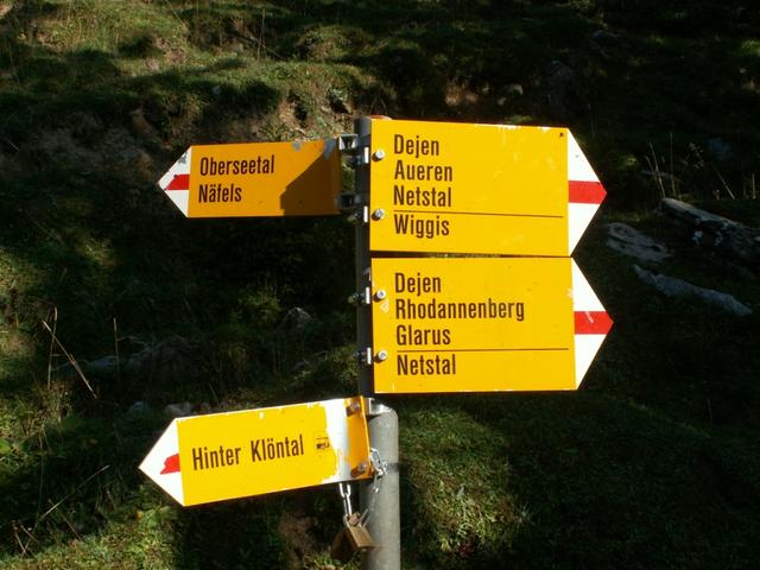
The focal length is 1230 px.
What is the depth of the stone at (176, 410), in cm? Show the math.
Edges: (164, 411), (193, 407)
Actual size ≈ 12.6 cm
Size in pixels = sqrt((193 - 164)^2 + (411 - 407)^2) = 29 px
Depth = focal length * actual size / size in pixels = 1230 * 12.6 / 29 = 534.4 cm
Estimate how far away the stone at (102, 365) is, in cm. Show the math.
Edges: (83, 368), (120, 361)
Actual size ≈ 17.1 cm
Size in pixels = sqrt((120 - 83)^2 + (368 - 361)^2) = 38 px
Depth = focal length * actual size / size in pixels = 1230 * 17.1 / 38 = 553.5 cm
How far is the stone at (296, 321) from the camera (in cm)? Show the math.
Edges: (280, 321), (313, 321)
Actual size ≈ 16.2 cm
Size in pixels = 313 - 280 = 33 px
Depth = focal length * actual size / size in pixels = 1230 * 16.2 / 33 = 603.8 cm
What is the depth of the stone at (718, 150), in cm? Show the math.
Edges: (706, 149), (731, 149)
Actual size ≈ 16.3 cm
Size in pixels = 731 - 706 = 25 px
Depth = focal length * actual size / size in pixels = 1230 * 16.3 / 25 = 802.0 cm
